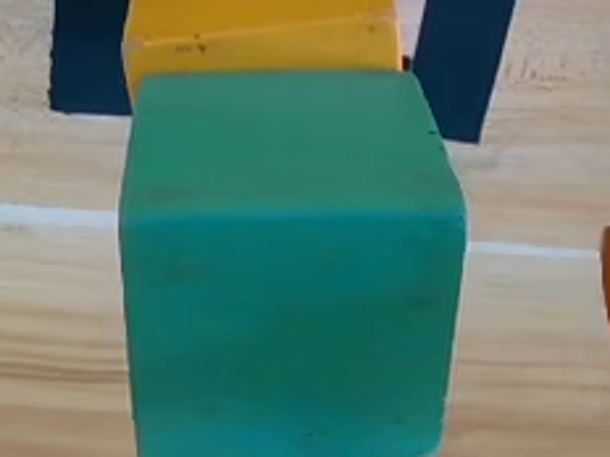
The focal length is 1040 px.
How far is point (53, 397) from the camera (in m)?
0.290
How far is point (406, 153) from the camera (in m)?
0.128
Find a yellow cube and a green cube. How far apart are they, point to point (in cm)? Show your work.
Yellow cube: pixel (301, 1), depth ≈ 15.4 cm
Green cube: pixel (290, 211), depth ≈ 11.8 cm
Offset in the image plane ≈ 3.2 cm
Depth offset = 15.4 − 11.8 = 3.6 cm
Total distance = √(offset in the image plane² + depth offset²) = √(3.2² + 3.6²) = 4.8 cm
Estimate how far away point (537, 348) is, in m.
0.281
